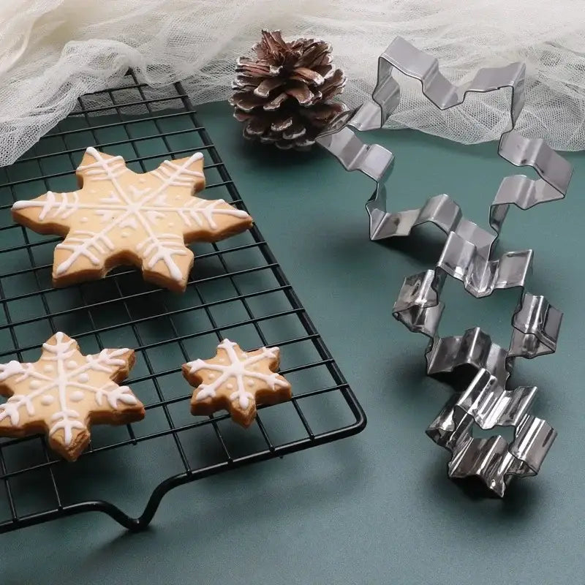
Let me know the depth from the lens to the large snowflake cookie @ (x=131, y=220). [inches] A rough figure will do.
21
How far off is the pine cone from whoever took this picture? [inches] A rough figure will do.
24
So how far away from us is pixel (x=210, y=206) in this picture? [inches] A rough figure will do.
22
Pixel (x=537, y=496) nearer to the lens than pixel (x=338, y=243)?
yes
